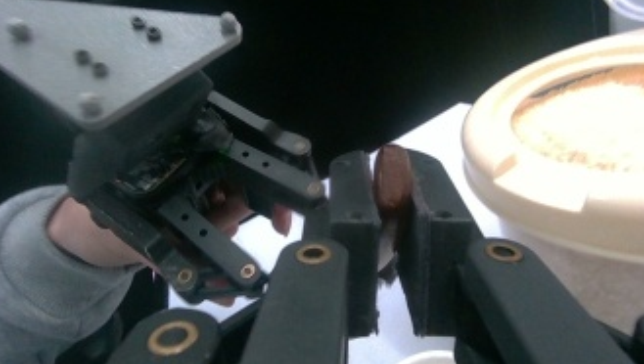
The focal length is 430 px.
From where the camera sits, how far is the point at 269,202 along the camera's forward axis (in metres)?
0.21

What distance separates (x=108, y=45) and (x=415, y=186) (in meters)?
0.13

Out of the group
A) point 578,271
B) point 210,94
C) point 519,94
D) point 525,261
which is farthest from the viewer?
point 519,94

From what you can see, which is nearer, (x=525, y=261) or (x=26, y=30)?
(x=525, y=261)

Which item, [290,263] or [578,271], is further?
[578,271]

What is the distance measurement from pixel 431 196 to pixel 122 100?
0.374 ft

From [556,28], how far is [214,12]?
1264 mm

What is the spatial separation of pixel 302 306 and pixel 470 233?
34 millimetres

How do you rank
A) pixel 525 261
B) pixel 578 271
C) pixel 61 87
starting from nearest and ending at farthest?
pixel 525 261, pixel 61 87, pixel 578 271

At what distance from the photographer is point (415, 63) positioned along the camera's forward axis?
4.572ft

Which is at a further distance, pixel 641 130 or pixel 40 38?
pixel 641 130

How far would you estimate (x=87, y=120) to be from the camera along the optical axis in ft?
0.47

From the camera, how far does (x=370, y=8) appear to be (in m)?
1.27

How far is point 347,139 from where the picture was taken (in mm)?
1387

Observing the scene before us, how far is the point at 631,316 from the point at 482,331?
14.3cm

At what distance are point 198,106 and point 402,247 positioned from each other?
0.14 metres

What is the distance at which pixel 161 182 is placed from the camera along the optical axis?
0.18m

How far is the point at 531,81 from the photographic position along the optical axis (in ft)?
0.85

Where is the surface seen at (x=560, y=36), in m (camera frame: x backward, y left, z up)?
(-1.570, -0.926, 0.565)

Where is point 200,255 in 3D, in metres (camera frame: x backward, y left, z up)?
(-0.167, 0.046, -0.028)

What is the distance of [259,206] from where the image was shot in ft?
0.72

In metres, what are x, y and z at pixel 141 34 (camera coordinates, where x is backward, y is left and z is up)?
(-0.158, 0.066, 0.055)

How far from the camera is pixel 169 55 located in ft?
0.52
